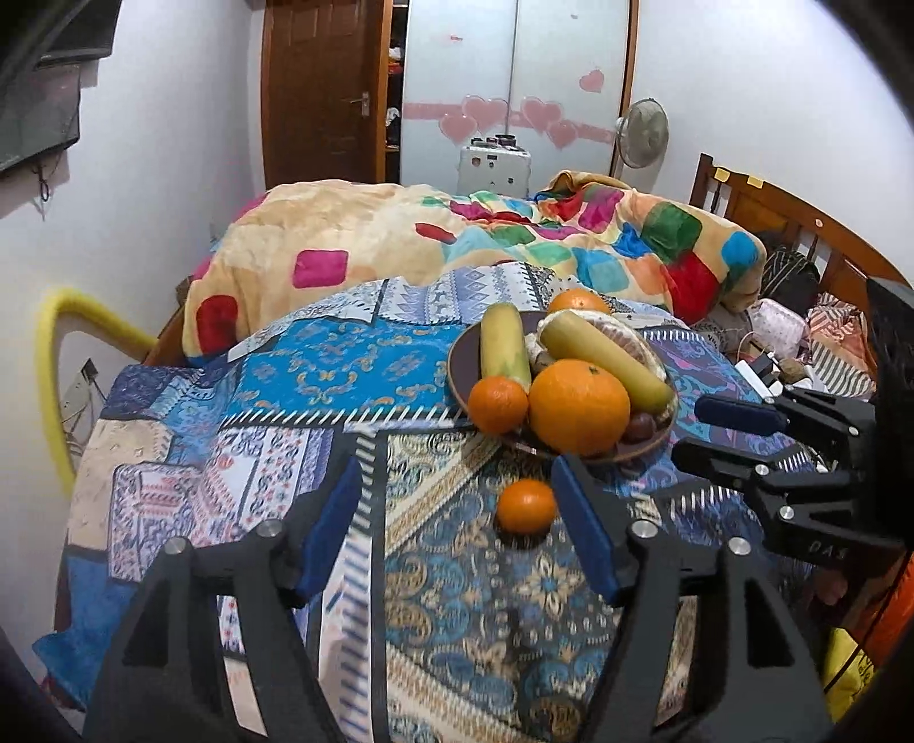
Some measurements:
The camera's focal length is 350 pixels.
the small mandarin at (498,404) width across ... 3.7 centimetres
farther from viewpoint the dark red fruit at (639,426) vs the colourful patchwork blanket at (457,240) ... the colourful patchwork blanket
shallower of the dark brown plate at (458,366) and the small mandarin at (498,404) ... the small mandarin
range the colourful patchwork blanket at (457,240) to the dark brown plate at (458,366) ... 39.3 centimetres
